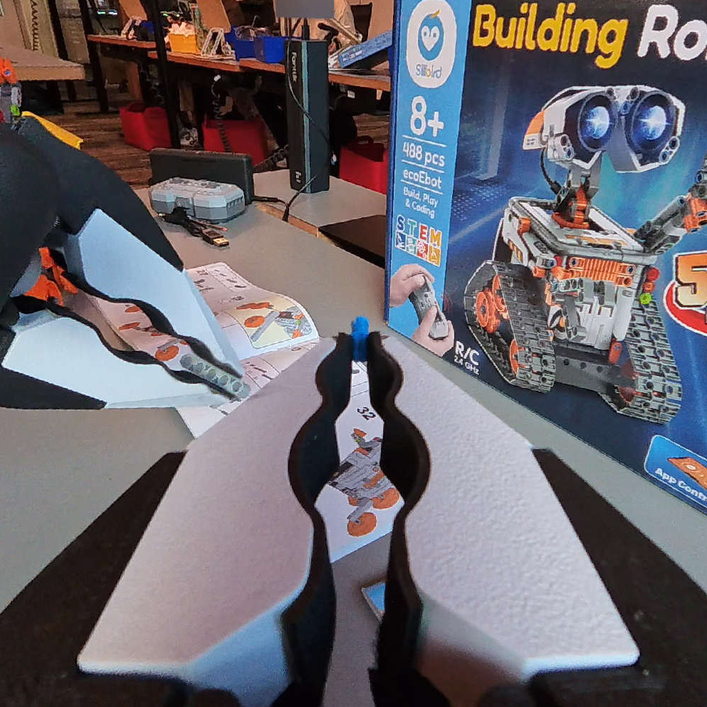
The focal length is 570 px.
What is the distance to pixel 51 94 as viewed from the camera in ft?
7.11

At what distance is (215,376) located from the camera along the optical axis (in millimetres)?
266

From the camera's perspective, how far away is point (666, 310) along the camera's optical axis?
10.38 inches

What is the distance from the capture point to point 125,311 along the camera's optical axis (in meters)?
0.44

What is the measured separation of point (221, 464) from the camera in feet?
0.30

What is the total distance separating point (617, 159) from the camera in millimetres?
265

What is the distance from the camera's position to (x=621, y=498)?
28.8 centimetres

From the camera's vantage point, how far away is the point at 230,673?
0.06 m

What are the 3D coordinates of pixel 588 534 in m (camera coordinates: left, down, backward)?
(-0.033, 0.026, -0.077)

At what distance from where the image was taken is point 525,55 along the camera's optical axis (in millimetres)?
290

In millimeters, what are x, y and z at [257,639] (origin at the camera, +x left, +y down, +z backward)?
(11, 34, -65)

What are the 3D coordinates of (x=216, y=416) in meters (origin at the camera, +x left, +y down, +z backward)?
(0.081, 0.039, -0.340)
